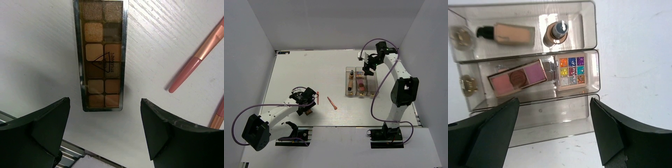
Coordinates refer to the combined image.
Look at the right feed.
TCP to the pinkish palette at (518, 77) along tool axis: 0.096 m
fingertip-to-small multicoloured palette at (570, 71) lateral offset: 0.027 m right
the pinkish palette at (518, 77) lateral side relative to the gripper: left
the small multicoloured palette at (570, 71) offset from the fingertips along pointing direction: 0.120 m
